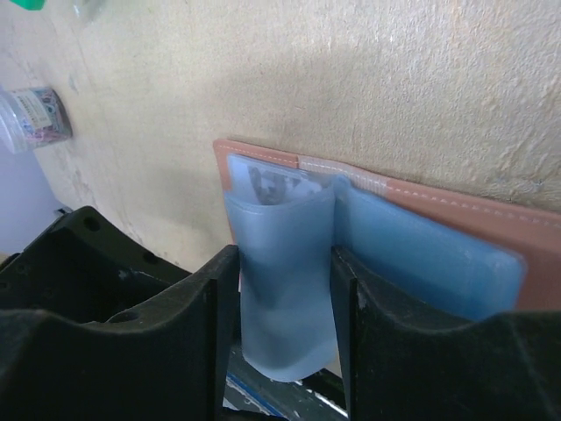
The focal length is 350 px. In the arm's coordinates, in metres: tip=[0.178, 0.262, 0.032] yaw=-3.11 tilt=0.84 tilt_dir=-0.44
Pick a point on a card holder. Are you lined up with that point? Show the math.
Card holder: pixel (283, 236)
Going straight down, the gripper lands at: (283, 251)
Offset right in the picture ≈ 0.008 m
Offset up in the picture ≈ 0.016 m
Picture right, in the arm's axes = (cos(yaw), sin(yaw)) = (cos(-3.11), sin(-3.11)) = (-1.000, -0.032)
Picture up, in the arm's axes = (-sin(yaw), cos(yaw)) = (0.032, -1.000)
Move = offset right * picture right + offset up * picture up = 0.008 * (-1.000, -0.032) + 0.016 * (0.032, -1.000) = (-0.007, -0.016) m
Target = tip + move = (0.178, 0.262) + (-0.007, -0.016) = (0.171, 0.246) m
Length of the move = sqrt((-0.007)^2 + (-0.016)^2) = 0.017 m
Lined up (within 0.02 m)? 0.017 < 0.02, so yes
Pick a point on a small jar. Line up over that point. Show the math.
Small jar: pixel (33, 118)
Going straight down, the gripper lands at: (283, 251)
Offset right in the picture ≈ -0.326 m
Offset up in the picture ≈ 0.001 m
Picture right, in the arm's axes = (cos(yaw), sin(yaw)) = (cos(-3.11), sin(-3.11)) = (-1.000, -0.032)
Picture up, in the arm's axes = (-sin(yaw), cos(yaw)) = (0.032, -1.000)
Move = offset right * picture right + offset up * picture up = -0.326 * (-1.000, -0.032) + 0.001 * (0.032, -1.000) = (0.326, 0.009) m
Target = tip + move = (0.178, 0.262) + (0.326, 0.009) = (0.504, 0.271) m
Length of the move = sqrt(0.326^2 + 0.009^2) = 0.326 m
Lined up already (within 0.02 m)? 0.326 >= 0.02, so no
